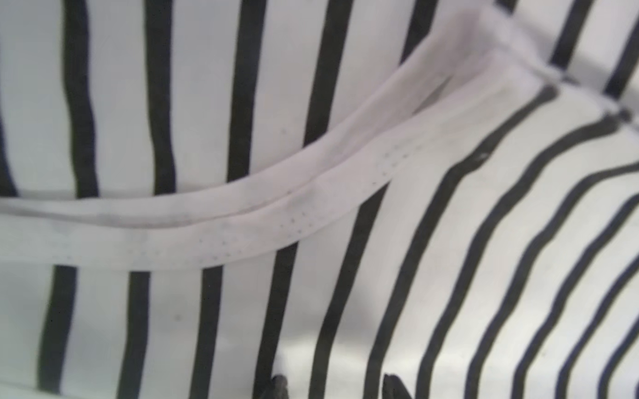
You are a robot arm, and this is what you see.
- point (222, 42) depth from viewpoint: 75 millimeters
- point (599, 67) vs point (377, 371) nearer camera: Point (599, 67)
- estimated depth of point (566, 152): 83 millimeters
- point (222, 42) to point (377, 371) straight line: 105 millimeters
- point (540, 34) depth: 76 millimeters
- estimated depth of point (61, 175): 82 millimeters
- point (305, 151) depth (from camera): 83 millimeters
